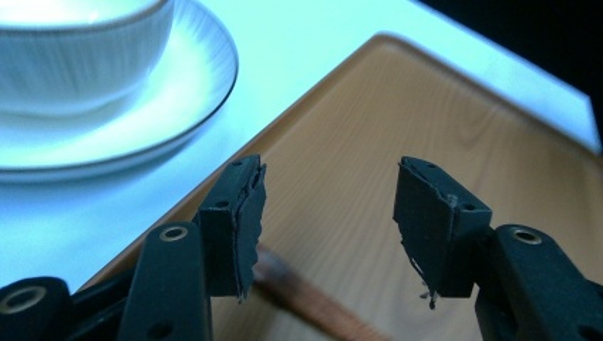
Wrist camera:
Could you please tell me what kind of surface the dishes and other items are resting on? They are on a pale, flat surface that looks bluish in the light.
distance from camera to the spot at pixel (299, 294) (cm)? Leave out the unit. 13.8
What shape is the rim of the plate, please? Round
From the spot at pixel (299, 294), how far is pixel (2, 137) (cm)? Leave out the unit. 14.8
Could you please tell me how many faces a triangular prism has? Five faces
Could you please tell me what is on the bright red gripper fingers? The gripper fingers are black or very dark, not bright red.
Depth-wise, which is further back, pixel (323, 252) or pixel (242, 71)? pixel (242, 71)
